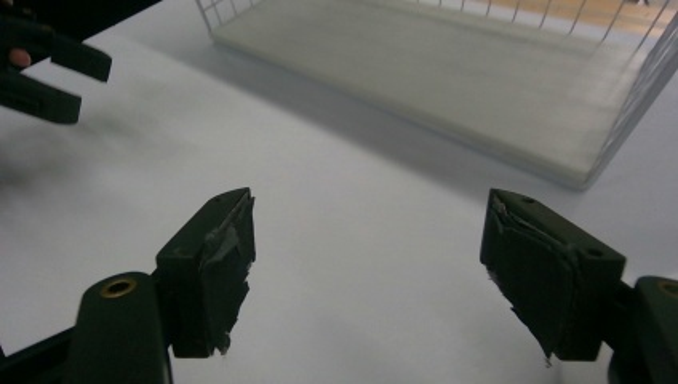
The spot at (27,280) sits 24 cm from the camera.
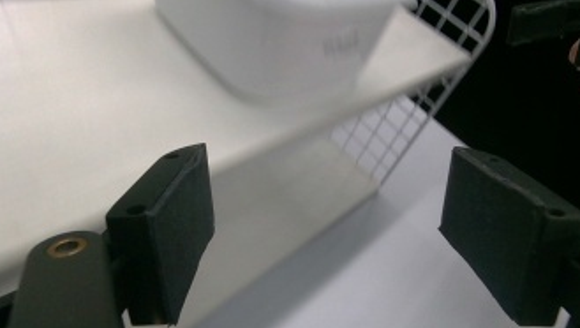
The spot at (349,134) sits 55 cm from the camera.
